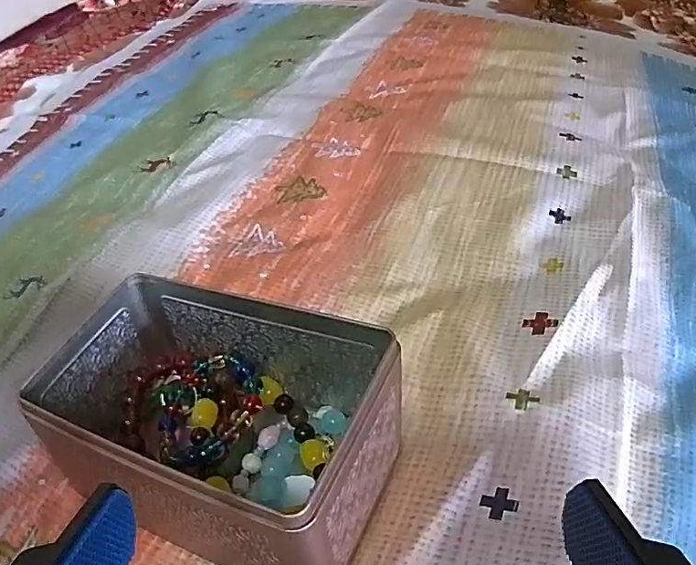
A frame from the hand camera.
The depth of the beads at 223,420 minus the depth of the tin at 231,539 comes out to 6.8 cm.
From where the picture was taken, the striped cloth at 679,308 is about 30.6 cm away.
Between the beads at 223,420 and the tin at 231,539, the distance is 7.5 cm.
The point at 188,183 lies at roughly 43.7 cm from the camera.
